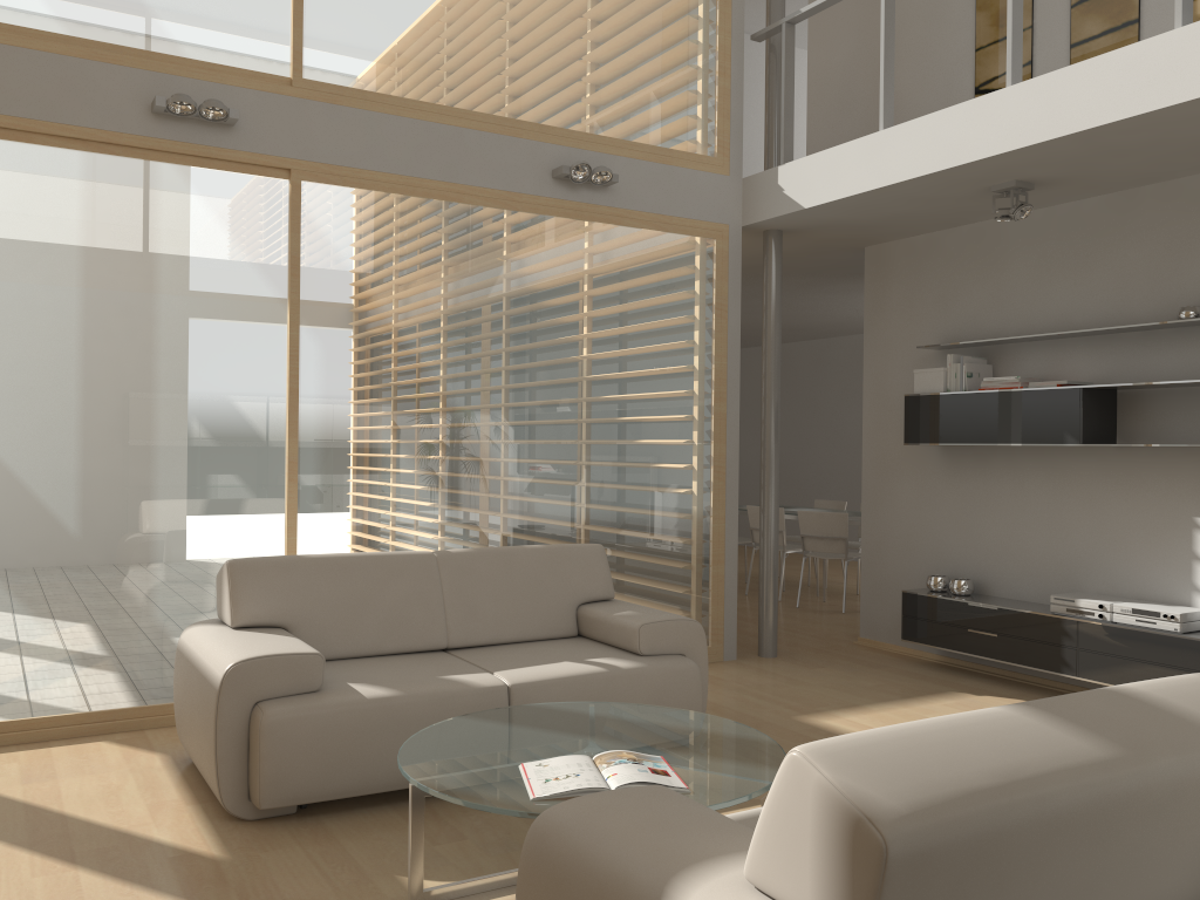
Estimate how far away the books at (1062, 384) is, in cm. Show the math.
Opposite edges: (1028, 384), (1087, 382)
Physical span ≈ 31.6 cm
Span in pixels = √((1087 − 1028)² + (384 − 382)²) = 59 px
Focal length ≈ 1040 px
Depth = focal length × physical span ÷ span in pixels = 1040 × 31.6 ÷ 59 = 557.0 cm
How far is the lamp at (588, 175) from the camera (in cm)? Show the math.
Opposite edges: (551, 171), (617, 177)
Physical span ≈ 37.0 cm
Span in pixels = √((617 − 551)² + (177 − 171)²) = 66 px
Depth = focal length × physical span ÷ span in pixels = 1040 × 37.0 ÷ 66 = 583.0 cm
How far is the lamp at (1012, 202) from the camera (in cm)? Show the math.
Opposite edges: (992, 206), (1032, 206)
Physical span ≈ 20.6 cm
Span in pixels = 1032 − 992 = 40 px
Depth = focal length × physical span ÷ span in pixels = 1040 × 20.6 ÷ 40 = 535.6 cm
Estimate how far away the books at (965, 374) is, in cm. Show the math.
Opposite edges: (956, 353), (956, 391)
Physical span ≈ 22.5 cm
Span in pixels = 391 − 353 = 38 px
Depth = focal length × physical span ÷ span in pixels = 1040 × 22.5 ÷ 38 = 615.8 cm
